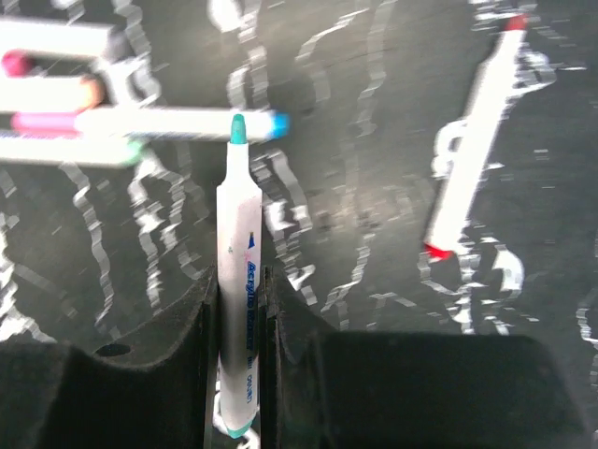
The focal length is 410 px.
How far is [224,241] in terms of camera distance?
0.13 m

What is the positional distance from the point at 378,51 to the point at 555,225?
0.418ft

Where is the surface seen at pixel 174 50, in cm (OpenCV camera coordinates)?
(-5.6, -7.8, 17.8)

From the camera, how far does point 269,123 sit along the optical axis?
0.18 metres

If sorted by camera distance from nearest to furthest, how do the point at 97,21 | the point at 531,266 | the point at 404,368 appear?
1. the point at 404,368
2. the point at 97,21
3. the point at 531,266

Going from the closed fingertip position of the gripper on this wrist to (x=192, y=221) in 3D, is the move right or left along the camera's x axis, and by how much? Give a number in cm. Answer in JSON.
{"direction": "left", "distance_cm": 3.3}

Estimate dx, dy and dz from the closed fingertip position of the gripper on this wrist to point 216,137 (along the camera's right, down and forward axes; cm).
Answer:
(-1.7, -5.9, 3.9)

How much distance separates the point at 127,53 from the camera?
0.18 meters

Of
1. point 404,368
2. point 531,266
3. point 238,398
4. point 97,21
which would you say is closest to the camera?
point 404,368

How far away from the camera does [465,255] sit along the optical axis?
22.0 cm

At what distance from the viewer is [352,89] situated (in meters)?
0.19

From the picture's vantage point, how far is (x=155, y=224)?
20.3 cm

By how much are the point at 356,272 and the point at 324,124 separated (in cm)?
7.9

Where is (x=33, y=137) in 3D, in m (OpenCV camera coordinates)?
(-0.125, -0.041, 0.180)

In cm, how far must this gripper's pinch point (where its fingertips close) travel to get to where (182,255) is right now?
7.4

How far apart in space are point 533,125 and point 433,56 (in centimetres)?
6.0

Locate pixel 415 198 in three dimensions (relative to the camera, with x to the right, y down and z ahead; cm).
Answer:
(5.7, -1.3, 20.8)

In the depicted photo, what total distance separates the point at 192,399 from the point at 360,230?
155 millimetres

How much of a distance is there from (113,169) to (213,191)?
0.166 ft

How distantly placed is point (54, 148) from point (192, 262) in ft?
0.28

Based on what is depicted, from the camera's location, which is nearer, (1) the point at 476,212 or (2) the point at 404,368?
(2) the point at 404,368

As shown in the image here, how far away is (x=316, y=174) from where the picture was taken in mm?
201

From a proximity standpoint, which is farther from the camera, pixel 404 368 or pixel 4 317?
pixel 4 317

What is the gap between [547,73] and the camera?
193mm

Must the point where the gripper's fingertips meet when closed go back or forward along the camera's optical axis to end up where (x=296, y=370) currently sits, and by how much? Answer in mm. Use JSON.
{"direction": "back", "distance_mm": 105}

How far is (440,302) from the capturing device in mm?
228

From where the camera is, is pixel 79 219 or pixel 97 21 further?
pixel 79 219
